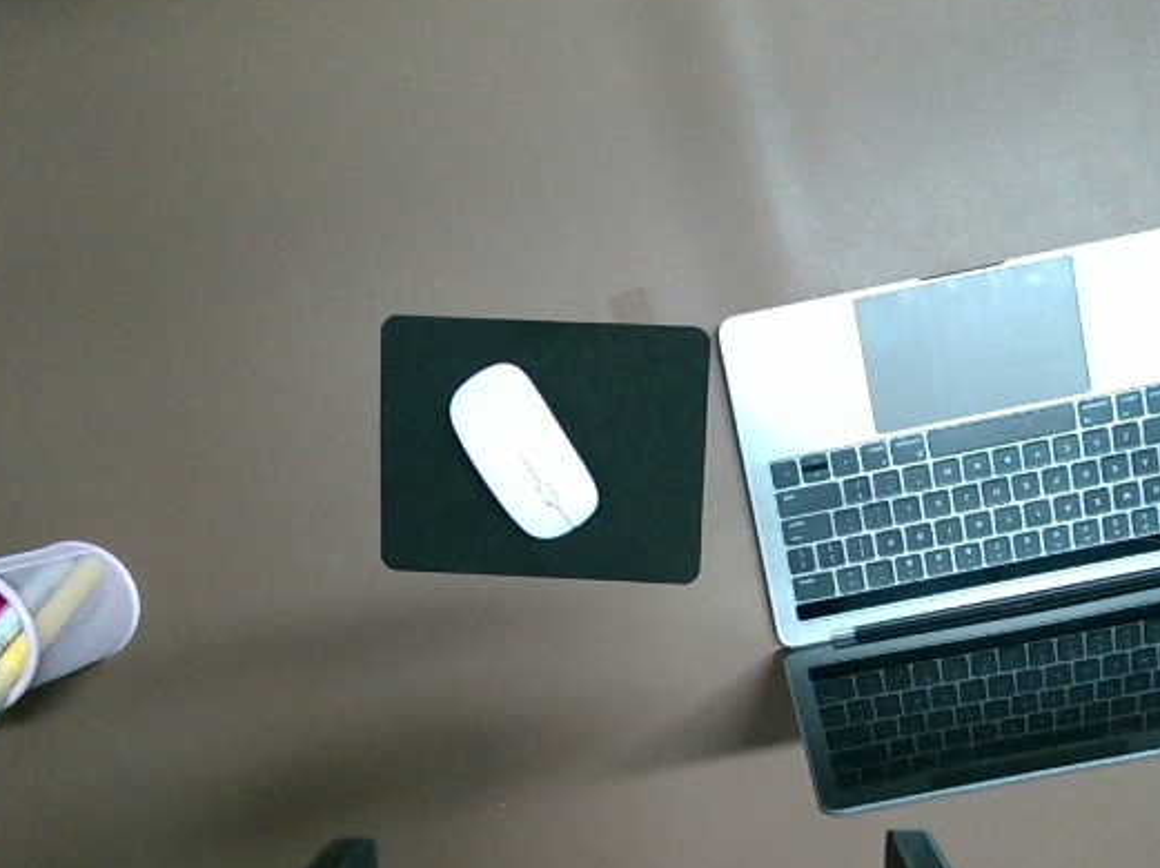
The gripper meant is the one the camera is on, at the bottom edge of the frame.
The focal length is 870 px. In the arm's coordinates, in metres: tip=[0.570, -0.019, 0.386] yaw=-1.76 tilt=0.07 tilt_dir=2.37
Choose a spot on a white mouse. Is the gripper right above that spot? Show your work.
White mouse: pixel (517, 446)
Going straight down, the gripper lands at: (696, 539)
Gap right in the picture ≈ -0.106 m
Gap up in the picture ≈ 0.061 m
Picture right, in the arm's axes = (cos(yaw), sin(yaw)) = (cos(-1.76), sin(-1.76)) = (-0.188, -0.982)
Picture up, in the arm's axes = (-sin(yaw), cos(yaw)) = (0.982, -0.188)
Move = gap right * picture right + gap up * picture up = -0.106 * (-0.188, -0.982) + 0.061 * (0.982, -0.188) = (0.080, 0.093) m
Goal = tip + move = (0.570, -0.019) + (0.080, 0.093) = (0.650, 0.074) m
Distance to move = sqrt(0.080^2 + 0.093^2) = 0.123 m
Lined up (within 0.02 m)? 0.123 >= 0.02, so no
